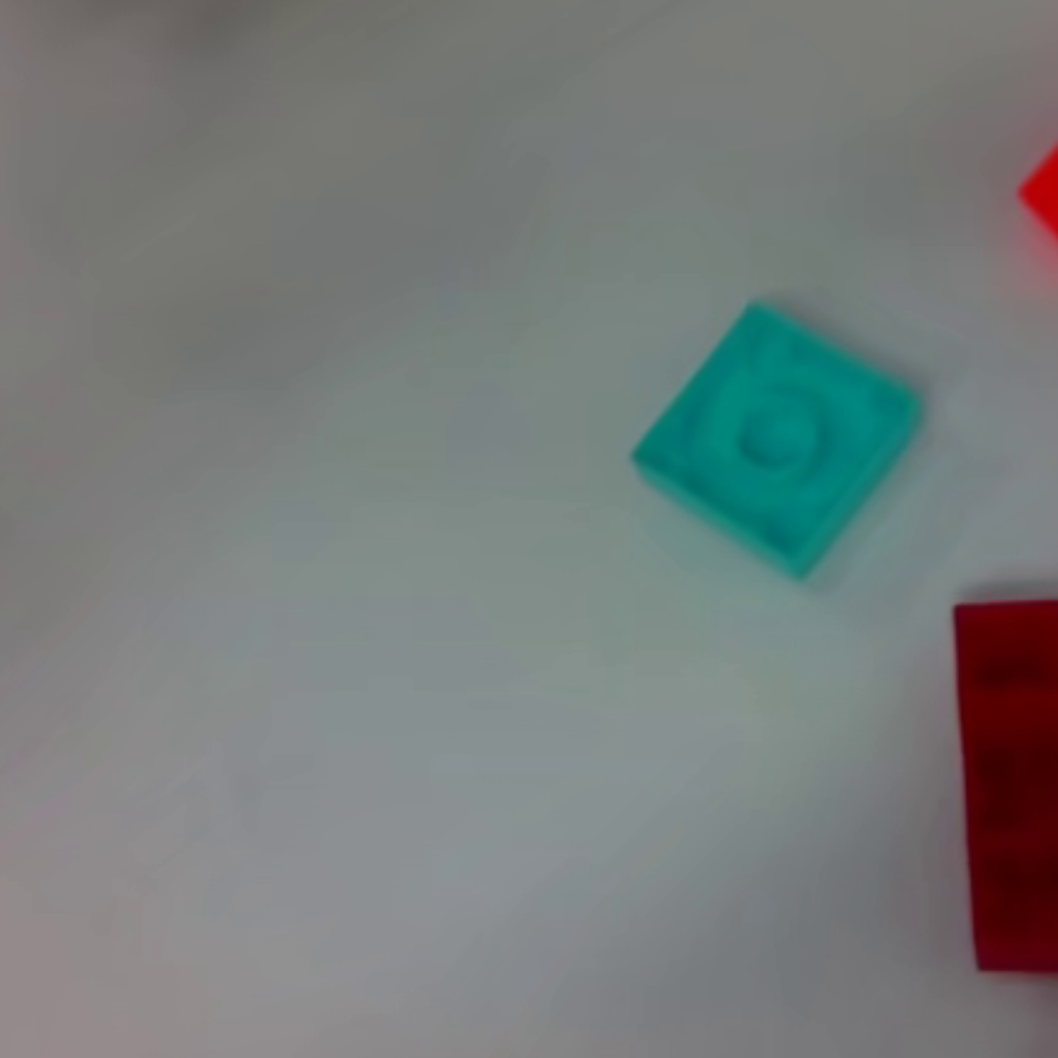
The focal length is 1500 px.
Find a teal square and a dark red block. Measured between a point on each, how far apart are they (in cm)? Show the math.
Teal square: at (777, 439), depth ~ 23.2 cm
Dark red block: at (1026, 782), depth ~ 20.6 cm
Difference in the image plane ~ 5.8 cm
Depth difference = 23.2 - 20.6 = 2.6 cm
Total distance = sqrt(difference in the image plane**2 + depth difference**2) = sqrt(5.8**2 + 2.6**2) = 6.4 cm
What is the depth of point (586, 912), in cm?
22.2
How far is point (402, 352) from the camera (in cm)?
26.1
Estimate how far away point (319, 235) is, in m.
0.273
